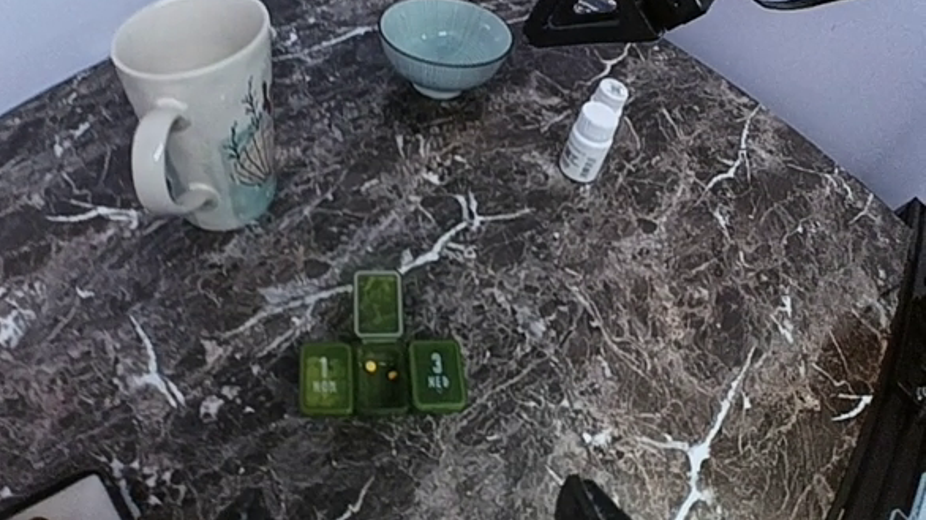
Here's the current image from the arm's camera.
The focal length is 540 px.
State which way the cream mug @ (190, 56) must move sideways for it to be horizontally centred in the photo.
right

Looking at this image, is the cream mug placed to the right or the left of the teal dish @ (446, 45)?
left

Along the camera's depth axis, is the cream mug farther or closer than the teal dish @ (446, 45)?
closer

